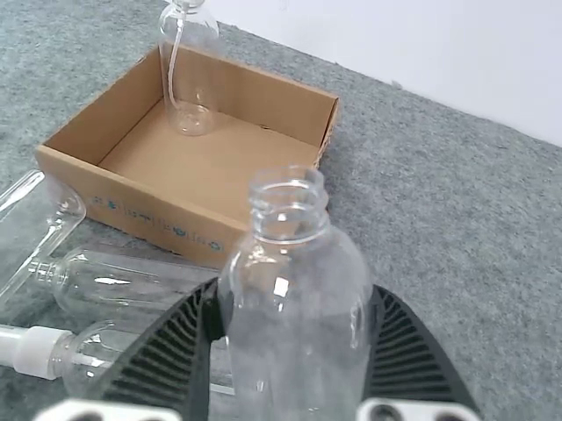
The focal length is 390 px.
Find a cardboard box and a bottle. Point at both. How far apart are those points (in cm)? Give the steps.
Cardboard box: at (132, 184), depth: about 24.9 cm
Bottle: at (190, 39), depth: about 31.8 cm
Offset across the image: about 12.3 cm
Depth offset = 31.8 - 24.9 = 6.9 cm
Straight-line distance = sqrt(offset across the image^2 + depth offset^2) = sqrt(12.3^2 + 6.9^2) = 14.1 cm
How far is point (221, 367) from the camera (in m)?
0.228
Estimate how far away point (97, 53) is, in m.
0.437
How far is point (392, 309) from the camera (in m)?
0.116
